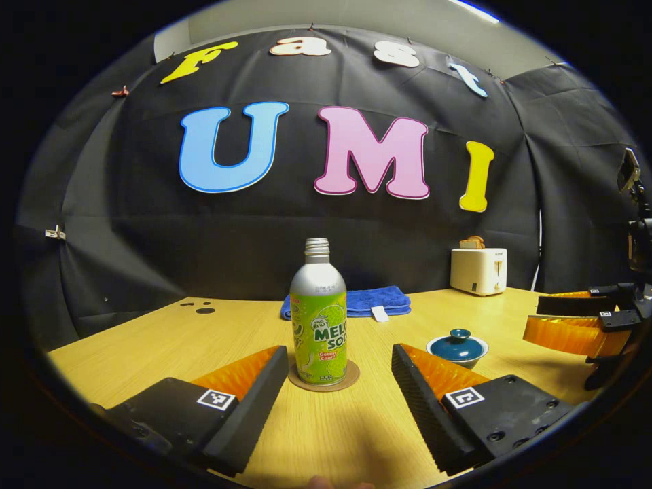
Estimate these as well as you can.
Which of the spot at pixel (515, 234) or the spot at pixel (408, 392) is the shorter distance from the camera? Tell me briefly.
The spot at pixel (408, 392), I think.
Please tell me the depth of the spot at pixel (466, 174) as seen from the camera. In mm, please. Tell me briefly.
Estimated at 615 mm.
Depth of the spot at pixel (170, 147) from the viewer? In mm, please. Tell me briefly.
Roughly 463 mm from the viewpoint.
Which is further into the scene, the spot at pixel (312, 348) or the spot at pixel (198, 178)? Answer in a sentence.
It's the spot at pixel (198, 178).
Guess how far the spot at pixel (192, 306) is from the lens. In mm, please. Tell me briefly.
About 526 mm.
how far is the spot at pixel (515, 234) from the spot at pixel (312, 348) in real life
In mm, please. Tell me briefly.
approx 926 mm
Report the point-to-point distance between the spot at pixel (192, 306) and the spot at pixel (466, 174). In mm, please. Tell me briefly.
Looks like 1011 mm.
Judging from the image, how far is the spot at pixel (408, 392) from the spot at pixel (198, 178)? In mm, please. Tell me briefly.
Best guess: 634 mm.
